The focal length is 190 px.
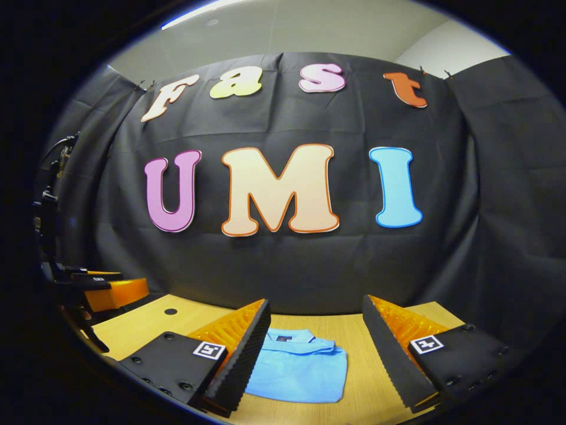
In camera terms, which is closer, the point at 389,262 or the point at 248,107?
the point at 389,262

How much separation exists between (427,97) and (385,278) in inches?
39.30

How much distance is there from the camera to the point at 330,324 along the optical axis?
474mm

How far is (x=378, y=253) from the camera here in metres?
0.507

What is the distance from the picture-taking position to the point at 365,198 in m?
0.527

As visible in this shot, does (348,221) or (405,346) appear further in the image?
(348,221)

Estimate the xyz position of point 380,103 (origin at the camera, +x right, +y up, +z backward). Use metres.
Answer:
(0.374, 0.524, -0.577)

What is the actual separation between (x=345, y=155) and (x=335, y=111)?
0.222 metres

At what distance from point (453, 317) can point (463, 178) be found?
0.630 meters

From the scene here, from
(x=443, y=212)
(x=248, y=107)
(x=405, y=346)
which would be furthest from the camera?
(x=248, y=107)

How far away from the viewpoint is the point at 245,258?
55.8 cm

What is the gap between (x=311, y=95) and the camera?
59.6cm

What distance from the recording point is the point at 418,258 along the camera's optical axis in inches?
19.39

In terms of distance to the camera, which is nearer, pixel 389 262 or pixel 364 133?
pixel 389 262

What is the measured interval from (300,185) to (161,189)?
1.569ft

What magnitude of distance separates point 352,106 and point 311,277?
71.4 cm

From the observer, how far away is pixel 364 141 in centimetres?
55.8

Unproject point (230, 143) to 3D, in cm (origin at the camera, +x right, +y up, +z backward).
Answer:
(-18.3, 25.8, -57.3)

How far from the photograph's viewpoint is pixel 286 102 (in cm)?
59.6

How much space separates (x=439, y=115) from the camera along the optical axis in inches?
21.26

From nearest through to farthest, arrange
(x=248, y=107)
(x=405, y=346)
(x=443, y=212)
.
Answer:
(x=405, y=346) → (x=443, y=212) → (x=248, y=107)

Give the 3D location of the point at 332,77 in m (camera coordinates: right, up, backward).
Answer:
(0.179, 0.675, -0.603)

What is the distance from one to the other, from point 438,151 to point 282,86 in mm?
700
